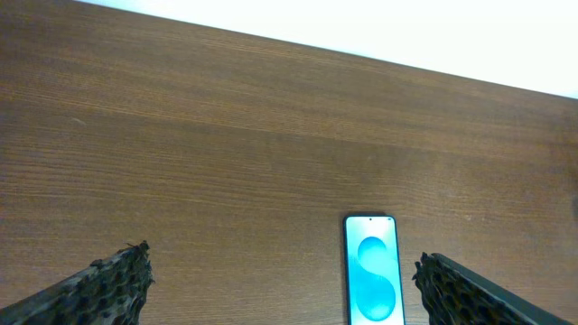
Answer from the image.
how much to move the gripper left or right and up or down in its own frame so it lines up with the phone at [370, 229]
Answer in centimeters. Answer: right by 10.8, down by 18.0
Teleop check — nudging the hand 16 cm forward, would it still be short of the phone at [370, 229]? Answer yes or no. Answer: yes
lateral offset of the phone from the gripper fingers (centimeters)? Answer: right by 10.8
